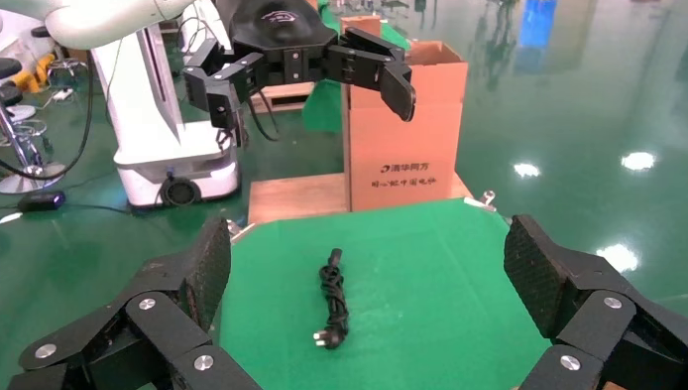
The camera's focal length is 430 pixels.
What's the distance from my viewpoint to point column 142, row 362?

3.8 inches

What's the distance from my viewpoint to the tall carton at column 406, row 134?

33.2 inches

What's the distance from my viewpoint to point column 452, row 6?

116.5 inches

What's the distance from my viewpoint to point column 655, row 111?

58.2 inches

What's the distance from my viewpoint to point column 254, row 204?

40.7 inches

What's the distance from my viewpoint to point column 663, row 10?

106.6 inches

